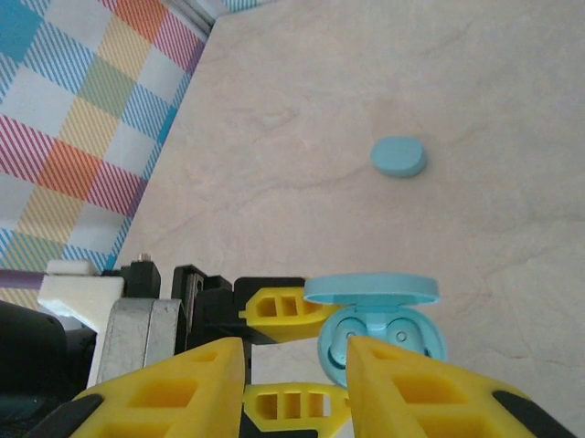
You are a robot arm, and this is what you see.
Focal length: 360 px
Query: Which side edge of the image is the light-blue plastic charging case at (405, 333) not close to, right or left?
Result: left
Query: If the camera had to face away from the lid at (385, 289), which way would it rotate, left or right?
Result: left
